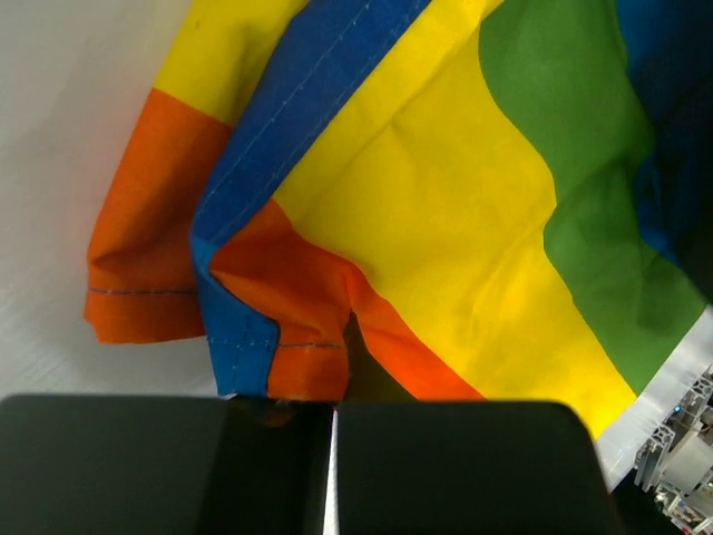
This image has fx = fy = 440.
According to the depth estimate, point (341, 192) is 5 inches from the camera.
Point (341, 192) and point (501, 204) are 3 inches apart.
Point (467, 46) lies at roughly 5 inches from the camera.
